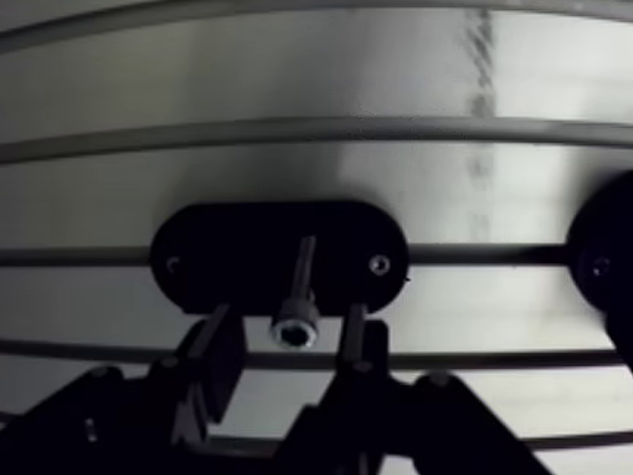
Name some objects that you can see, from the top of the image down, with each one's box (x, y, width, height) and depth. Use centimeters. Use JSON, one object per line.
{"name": "black oval plate", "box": [150, 201, 260, 115], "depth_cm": 21.1}
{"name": "metal hex socket bolt", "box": [270, 235, 49, 115], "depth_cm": 17.7}
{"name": "metal hex socket bolt", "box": [592, 257, 19, 21], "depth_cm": 21.4}

